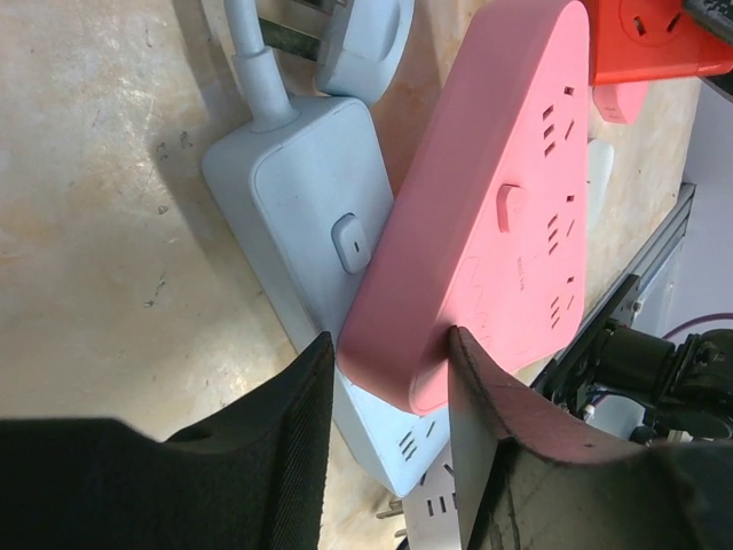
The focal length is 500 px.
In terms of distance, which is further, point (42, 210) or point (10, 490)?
point (42, 210)

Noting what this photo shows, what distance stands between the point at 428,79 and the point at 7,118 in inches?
5.49

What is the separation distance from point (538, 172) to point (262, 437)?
12.8cm

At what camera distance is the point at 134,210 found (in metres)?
0.127

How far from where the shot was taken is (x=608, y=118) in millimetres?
328

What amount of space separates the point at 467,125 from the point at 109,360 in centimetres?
11.9

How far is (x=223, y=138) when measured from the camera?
13.4 cm

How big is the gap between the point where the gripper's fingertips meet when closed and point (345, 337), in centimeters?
1.4

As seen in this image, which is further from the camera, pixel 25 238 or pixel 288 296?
pixel 288 296

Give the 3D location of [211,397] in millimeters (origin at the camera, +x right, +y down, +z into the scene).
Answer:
(-50, 39, 162)

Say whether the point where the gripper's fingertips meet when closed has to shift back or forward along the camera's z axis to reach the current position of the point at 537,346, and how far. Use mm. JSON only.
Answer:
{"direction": "forward", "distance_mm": 58}

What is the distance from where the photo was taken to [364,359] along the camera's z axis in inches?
5.75

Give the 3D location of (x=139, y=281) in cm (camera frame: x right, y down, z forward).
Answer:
(-6.0, 0.2, 13.3)

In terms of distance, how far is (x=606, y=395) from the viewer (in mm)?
482

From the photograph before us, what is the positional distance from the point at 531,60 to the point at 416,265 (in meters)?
0.068

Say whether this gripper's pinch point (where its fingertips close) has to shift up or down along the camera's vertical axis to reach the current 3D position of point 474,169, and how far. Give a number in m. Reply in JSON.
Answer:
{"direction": "up", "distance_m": 0.050}

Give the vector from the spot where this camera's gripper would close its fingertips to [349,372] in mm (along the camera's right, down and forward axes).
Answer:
(-12, 10, 2)

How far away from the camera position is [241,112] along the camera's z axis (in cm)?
13.9

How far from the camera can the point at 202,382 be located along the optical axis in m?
0.158

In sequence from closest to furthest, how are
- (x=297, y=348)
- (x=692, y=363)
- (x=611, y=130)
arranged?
(x=297, y=348), (x=611, y=130), (x=692, y=363)

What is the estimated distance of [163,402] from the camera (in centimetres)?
15.0

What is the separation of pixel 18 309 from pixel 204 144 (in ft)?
0.193

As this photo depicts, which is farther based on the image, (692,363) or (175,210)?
(692,363)

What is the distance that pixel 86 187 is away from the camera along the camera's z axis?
11.7 centimetres

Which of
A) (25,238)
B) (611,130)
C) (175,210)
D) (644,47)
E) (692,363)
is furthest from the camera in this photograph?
(692,363)

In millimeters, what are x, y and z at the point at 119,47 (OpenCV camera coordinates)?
(-56, -51, 113)

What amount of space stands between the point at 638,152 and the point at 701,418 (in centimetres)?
22.5
